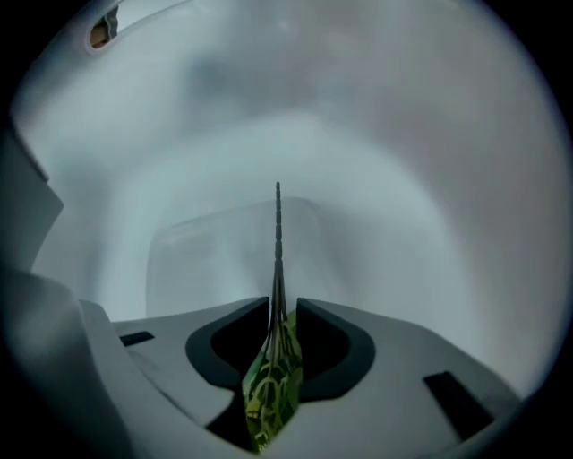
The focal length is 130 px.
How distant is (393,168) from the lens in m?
0.20

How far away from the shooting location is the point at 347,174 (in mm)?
186

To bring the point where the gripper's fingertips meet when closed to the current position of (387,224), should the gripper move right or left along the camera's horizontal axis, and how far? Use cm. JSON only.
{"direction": "right", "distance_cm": 14.0}

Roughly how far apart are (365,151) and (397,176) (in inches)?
3.02

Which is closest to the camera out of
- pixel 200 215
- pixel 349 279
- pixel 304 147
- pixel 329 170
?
pixel 349 279

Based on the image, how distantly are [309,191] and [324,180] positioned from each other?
3.0 cm

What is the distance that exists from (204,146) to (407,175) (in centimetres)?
39.3

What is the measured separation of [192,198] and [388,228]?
0.27 meters

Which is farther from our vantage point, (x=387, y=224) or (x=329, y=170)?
(x=329, y=170)

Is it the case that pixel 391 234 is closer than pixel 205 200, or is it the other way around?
pixel 391 234

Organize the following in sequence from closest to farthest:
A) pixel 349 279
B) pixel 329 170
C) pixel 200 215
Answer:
pixel 349 279 < pixel 200 215 < pixel 329 170

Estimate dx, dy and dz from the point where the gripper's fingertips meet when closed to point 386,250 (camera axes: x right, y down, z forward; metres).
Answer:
(0.134, -0.025, 0.039)

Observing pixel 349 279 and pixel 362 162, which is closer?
pixel 349 279

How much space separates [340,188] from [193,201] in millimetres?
209

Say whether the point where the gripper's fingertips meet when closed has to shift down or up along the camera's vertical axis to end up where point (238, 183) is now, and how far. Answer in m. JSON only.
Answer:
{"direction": "up", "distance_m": 0.116}

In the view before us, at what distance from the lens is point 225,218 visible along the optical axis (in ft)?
0.55

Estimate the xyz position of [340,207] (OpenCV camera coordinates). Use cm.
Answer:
(7.1, -2.7, 16.6)

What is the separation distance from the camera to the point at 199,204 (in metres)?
0.17

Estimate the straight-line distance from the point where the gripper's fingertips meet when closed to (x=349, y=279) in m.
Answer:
0.09

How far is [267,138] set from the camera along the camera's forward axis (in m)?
0.23

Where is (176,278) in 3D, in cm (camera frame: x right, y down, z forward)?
(-13.7, 6.4, 13.9)

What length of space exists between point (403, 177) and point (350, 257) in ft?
0.63

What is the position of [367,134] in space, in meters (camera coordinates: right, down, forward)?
(0.171, -0.194, 0.223)

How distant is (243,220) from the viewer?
0.17 meters

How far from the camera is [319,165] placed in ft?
0.64

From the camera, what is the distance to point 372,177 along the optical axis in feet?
0.61

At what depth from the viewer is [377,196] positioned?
0.554 feet
